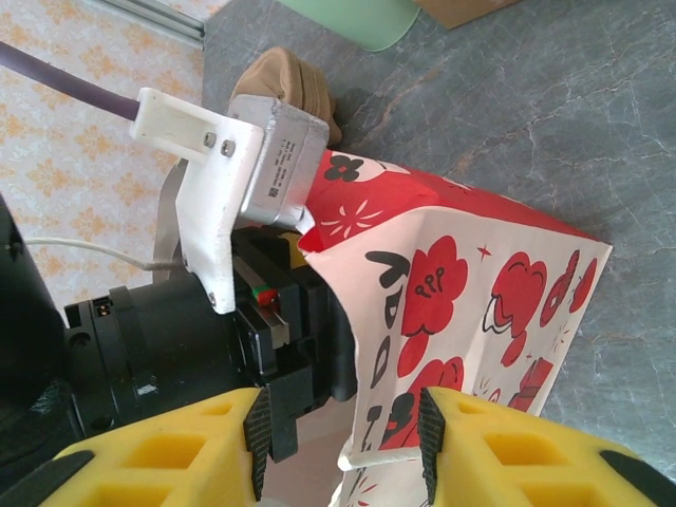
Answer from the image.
In a horizontally flipped copy of this photo, is the pale green cup at pixel (359, 16) to the right or left of the white bracket at pixel (206, 180)?
Answer:
left
If a robot correctly reported which side of the pale green cup at pixel (359, 16) the white bracket at pixel (206, 180) is on, what did it report, right or left?
Answer:
left
If the pale green cup at pixel (359, 16) were picked up and set down right beside the white bracket at pixel (206, 180), would it have moved mostly toward the camera or away from the camera?
Answer:
toward the camera
Where would you grab the red-and-white paper bag at pixel (465, 297), its right or left side, to pull it out toward the nearest side edge of the image?
Answer:
right
